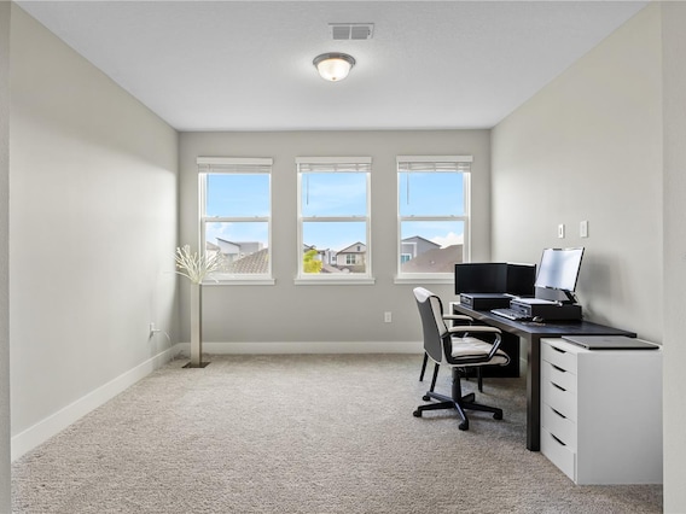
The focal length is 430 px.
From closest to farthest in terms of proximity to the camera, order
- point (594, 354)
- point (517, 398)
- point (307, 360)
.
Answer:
1. point (594, 354)
2. point (517, 398)
3. point (307, 360)

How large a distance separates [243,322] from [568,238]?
11.5 feet

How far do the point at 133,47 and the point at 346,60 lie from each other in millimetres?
1488

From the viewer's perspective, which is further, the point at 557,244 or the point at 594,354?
the point at 557,244

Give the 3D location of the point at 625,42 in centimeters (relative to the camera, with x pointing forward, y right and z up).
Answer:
(270, 176, 134)

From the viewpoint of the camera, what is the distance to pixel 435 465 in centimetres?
239

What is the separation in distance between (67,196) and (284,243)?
2.48 metres

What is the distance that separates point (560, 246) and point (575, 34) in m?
1.55

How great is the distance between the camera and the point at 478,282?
4.18 m

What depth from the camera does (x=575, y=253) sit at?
2973 millimetres

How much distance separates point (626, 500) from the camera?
2076 mm

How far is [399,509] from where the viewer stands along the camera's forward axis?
197 centimetres

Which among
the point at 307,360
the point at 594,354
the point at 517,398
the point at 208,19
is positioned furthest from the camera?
the point at 307,360

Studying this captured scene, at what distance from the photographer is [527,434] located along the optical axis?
265 cm

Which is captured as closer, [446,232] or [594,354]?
[594,354]

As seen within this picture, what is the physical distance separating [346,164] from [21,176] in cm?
323

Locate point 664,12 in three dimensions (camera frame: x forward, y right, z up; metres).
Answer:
(1.19, 0.88, 0.67)

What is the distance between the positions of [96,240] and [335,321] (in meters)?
2.70

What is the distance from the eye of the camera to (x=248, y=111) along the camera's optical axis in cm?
433

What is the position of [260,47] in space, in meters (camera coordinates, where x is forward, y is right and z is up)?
(3.01, -0.58, 1.46)

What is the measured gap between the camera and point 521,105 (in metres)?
4.21

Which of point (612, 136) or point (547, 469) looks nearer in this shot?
point (547, 469)

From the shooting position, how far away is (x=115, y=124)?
3.61m
